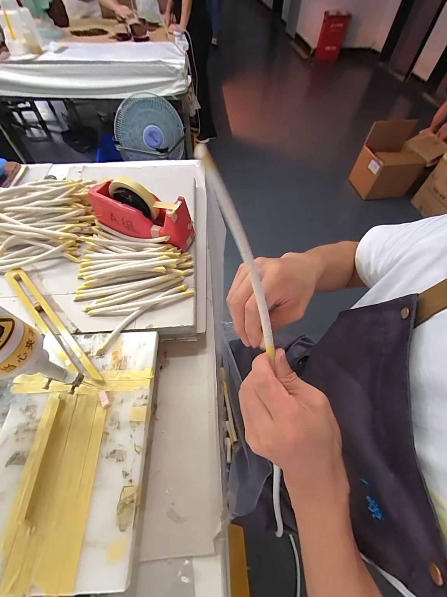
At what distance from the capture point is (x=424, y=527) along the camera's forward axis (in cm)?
18.7

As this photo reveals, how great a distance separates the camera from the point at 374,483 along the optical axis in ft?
0.785

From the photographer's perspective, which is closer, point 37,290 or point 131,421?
point 131,421

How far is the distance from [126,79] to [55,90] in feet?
1.354

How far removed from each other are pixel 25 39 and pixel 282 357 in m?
2.029

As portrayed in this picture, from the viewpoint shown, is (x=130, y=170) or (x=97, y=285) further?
(x=130, y=170)

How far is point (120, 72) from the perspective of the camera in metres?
1.347

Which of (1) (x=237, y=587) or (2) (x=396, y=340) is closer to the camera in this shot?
(2) (x=396, y=340)

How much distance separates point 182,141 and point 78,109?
1.380 meters

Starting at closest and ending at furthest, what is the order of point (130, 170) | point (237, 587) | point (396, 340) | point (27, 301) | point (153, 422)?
point (396, 340) → point (153, 422) → point (27, 301) → point (130, 170) → point (237, 587)

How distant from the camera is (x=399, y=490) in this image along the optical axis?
213 mm

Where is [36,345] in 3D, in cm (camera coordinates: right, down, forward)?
(-19.0, 4.8, 24.4)

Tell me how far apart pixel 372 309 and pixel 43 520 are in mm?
467

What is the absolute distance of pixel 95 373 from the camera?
365 mm

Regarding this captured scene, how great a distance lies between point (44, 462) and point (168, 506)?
0.573 ft

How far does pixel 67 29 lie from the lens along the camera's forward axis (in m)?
1.554

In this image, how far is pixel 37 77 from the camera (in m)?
1.304

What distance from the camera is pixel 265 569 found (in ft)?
2.629

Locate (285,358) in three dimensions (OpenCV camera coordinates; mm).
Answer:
(62, 60, 243)

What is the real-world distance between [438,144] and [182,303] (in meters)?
2.099

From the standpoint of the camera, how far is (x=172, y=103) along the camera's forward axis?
1.473 m

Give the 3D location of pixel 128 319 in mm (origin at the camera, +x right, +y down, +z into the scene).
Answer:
(-166, 36, 419)

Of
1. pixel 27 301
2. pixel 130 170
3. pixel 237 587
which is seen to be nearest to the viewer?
pixel 27 301
